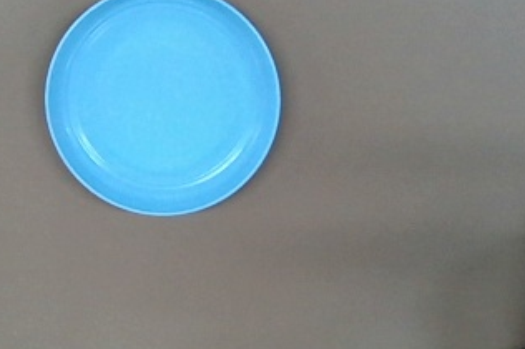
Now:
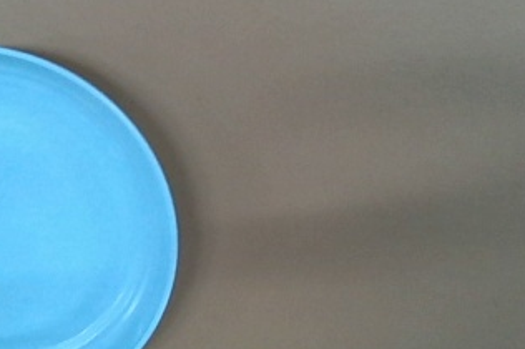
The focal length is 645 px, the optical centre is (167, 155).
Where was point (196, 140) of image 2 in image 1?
[295, 66]
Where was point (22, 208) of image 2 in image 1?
[184, 90]
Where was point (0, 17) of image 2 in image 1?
out of view
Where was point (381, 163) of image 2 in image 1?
[400, 99]
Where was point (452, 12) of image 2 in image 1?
[457, 15]
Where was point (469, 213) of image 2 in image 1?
[447, 138]
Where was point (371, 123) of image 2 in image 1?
[399, 73]
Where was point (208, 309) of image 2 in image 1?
[281, 173]
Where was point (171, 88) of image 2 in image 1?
[287, 33]
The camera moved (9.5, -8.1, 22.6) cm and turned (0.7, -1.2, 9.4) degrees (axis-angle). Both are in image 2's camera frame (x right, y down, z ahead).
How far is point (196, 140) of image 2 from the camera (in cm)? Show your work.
In image 1: (295, 66)
Lens distortion: small
Without the rotation = (295, 66) rotated by (-0.7, 1.2, -9.4) degrees = (293, 53)
Disparity in x = 293 - 196 = 97 px
Pixels from centre = 293 - 167 = 126 px
Depth = (focal length × move right - pixels from centre × move ahead) / disparity = (645 × 9.5 - 126 × 22.6) / 97 = (6127.5 - 2847.6) / 97 = 3279.9 / 97 = 33.8 cm
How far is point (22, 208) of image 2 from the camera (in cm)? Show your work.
In image 1: (184, 90)
Lens distortion: small
Without the rotation = (184, 90) rotated by (-0.7, 1.2, -9.4) degrees = (187, 95)
Disparity in x = 187 - 22 = 165 px
Pixels from centre = 187 - 167 = 20 px
Depth = (focal length × move right - pixels from centre × move ahead) / disparity = (645 × 9.5 - 20 × 22.6) / 165 = (6127.5 - 452) / 165 = 5675.5 / 165 = 34.4 cm
